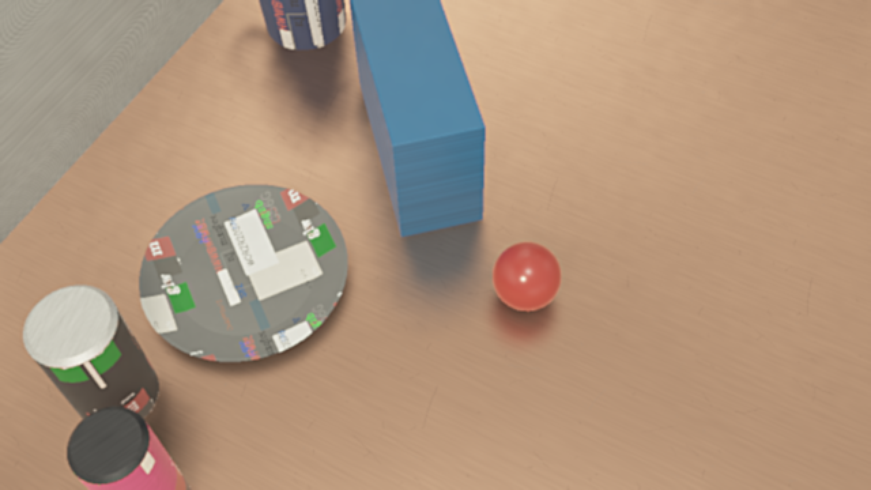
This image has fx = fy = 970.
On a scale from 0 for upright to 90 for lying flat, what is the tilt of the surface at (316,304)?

71°

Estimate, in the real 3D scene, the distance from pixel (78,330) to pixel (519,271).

33 centimetres

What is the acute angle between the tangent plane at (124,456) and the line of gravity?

89°

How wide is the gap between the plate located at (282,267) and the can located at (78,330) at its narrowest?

2 centimetres

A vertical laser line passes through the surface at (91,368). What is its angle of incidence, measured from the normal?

90°

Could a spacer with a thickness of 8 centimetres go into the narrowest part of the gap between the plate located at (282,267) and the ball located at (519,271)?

yes

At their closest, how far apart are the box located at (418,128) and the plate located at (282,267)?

5 centimetres

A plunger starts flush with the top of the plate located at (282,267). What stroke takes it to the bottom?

1 centimetre

